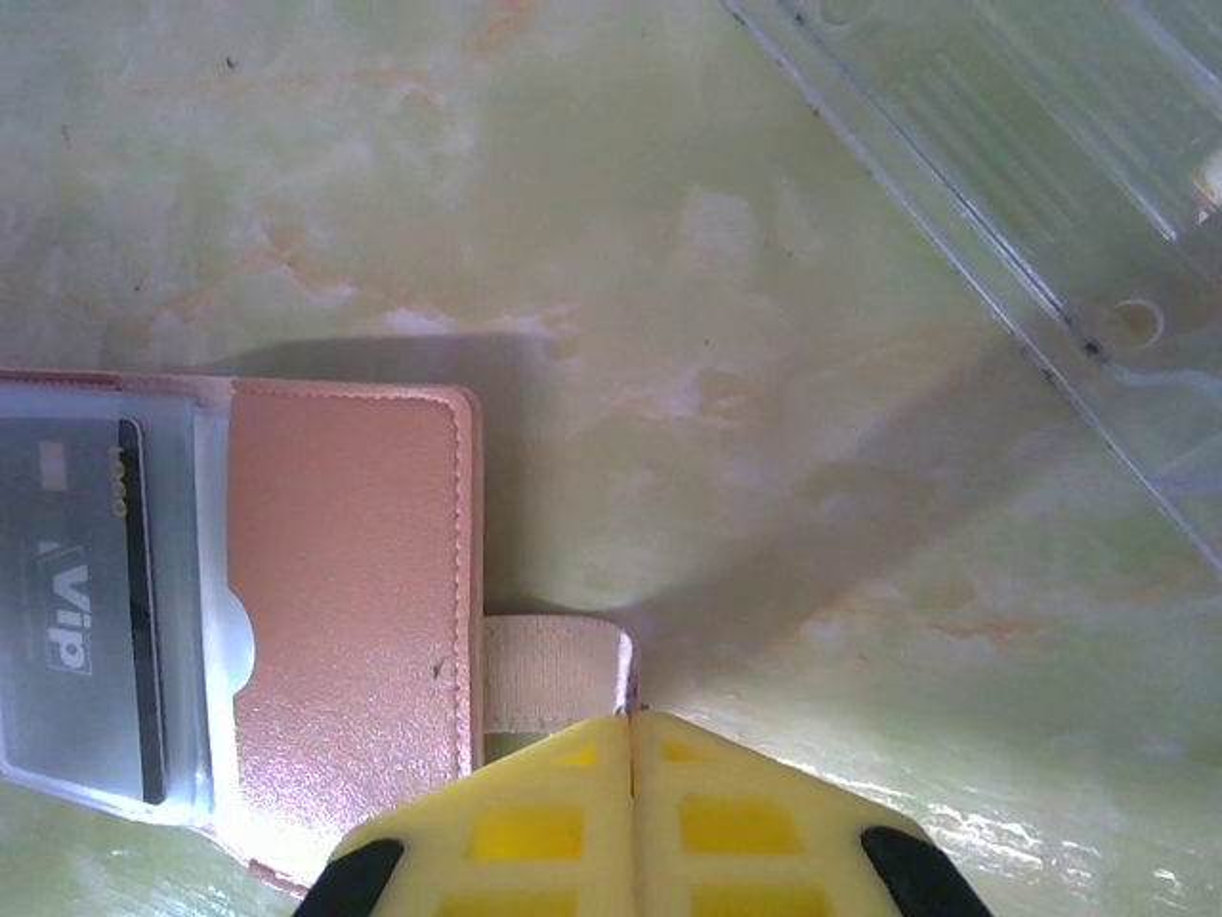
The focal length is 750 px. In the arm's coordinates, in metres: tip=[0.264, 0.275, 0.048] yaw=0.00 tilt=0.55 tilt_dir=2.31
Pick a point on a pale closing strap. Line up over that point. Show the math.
Pale closing strap: at (558, 669)
Where the gripper would land: (707, 668)
Error right in the image ≈ -0.026 m
Error up in the image ≈ -0.002 m
Image right, in the arm's axes = (cos(yaw), sin(yaw)) = (cos(0.00), sin(0.00)) = (1.000, 0.000)
Image up, in the arm's axes = (-sin(yaw), cos(yaw)) = (0.000, 1.000)
Move = error right * image right + error up * image up = -0.026 * (1.000, 0.000) + (-0.002) * (0.000, 1.000) = (-0.026, -0.002) m
Goal = tip + move = (0.264, 0.275) + (-0.026, -0.002) = (0.238, 0.273) m
Distance to move = sqrt((-0.026)^2 + (-0.002)^2) = 0.026 m
Lined up to begin with (within 0.02 m)? 0.026 >= 0.02, so no
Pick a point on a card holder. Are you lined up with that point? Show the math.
Card holder: at (333, 669)
Where the gripper would land: (707, 668)
Error right in the image ≈ -0.066 m
Error up in the image ≈ -0.003 m
Image right, in the arm's axes = (cos(yaw), sin(yaw)) = (cos(0.00), sin(0.00)) = (1.000, 0.000)
Image up, in the arm's axes = (-sin(yaw), cos(yaw)) = (0.000, 1.000)
Move = error right * image right + error up * image up = -0.066 * (1.000, 0.000) + (-0.003) * (0.000, 1.000) = (-0.066, -0.003) m
Goal = tip + move = (0.264, 0.275) + (-0.066, -0.003) = (0.198, 0.272) m
Distance to move = sqrt((-0.066)^2 + (-0.003)^2) = 0.066 m
Lined up (within 0.02 m)? 0.066 >= 0.02, so no
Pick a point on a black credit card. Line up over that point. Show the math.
Black credit card: at (79, 621)
Where the gripper would land: (707, 668)
Error right in the image ≈ -0.137 m
Error up in the image ≈ 0.001 m
Image right, in the arm's axes = (cos(yaw), sin(yaw)) = (cos(0.00), sin(0.00)) = (1.000, 0.000)
Image up, in the arm's axes = (-sin(yaw), cos(yaw)) = (0.000, 1.000)
Move = error right * image right + error up * image up = -0.137 * (1.000, 0.000) + 0.001 * (0.000, 1.000) = (-0.137, 0.001) m
Goal = tip + move = (0.264, 0.275) + (-0.137, 0.001) = (0.127, 0.276) m
Distance to move = sqrt((-0.137)^2 + 0.001^2) = 0.137 m
Lined up to begin with (within 0.02 m)? 0.137 >= 0.02, so no
